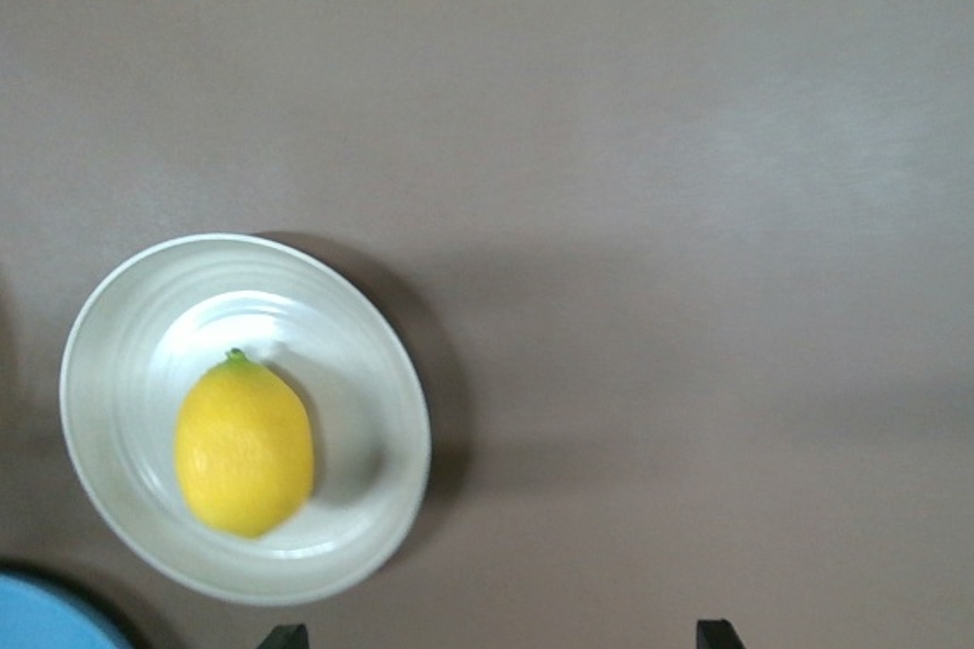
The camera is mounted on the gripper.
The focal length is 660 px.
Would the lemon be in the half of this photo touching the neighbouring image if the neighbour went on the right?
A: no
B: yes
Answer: A
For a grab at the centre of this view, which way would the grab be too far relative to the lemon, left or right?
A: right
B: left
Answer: A
